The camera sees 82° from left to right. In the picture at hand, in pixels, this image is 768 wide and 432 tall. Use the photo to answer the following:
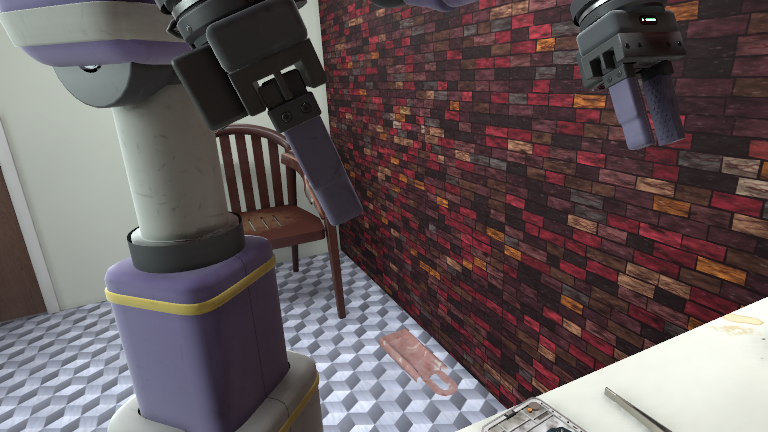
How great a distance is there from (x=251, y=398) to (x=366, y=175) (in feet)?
5.84

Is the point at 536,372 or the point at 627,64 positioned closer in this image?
the point at 627,64

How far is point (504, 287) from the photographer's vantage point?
136.5 centimetres

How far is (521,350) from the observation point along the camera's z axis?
4.407ft

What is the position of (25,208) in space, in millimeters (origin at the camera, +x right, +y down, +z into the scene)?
(-1707, -36, 2115)

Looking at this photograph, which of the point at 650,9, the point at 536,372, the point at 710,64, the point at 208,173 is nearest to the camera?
the point at 650,9

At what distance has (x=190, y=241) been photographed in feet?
1.49

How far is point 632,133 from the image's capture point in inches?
13.65

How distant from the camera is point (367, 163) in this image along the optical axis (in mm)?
2205

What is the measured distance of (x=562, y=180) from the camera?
1.08m

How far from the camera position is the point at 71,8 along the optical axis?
13.27 inches

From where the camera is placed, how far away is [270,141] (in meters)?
2.24

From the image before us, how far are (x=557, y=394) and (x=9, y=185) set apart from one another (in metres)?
2.53

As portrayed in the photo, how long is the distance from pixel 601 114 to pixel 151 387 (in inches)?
37.21

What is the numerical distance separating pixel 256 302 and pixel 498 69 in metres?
0.98

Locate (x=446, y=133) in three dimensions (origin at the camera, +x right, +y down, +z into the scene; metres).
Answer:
(0.212, -0.280, 1.507)

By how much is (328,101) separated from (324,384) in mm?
1602

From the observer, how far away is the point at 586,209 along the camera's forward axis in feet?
3.37

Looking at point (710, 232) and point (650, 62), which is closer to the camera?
point (650, 62)

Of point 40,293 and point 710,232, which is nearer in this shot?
point 710,232

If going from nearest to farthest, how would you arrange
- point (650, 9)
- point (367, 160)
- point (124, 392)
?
point (650, 9) → point (124, 392) → point (367, 160)

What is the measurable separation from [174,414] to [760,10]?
976 mm

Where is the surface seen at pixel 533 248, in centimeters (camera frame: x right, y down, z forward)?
(40.9, 8.9, 121.5)
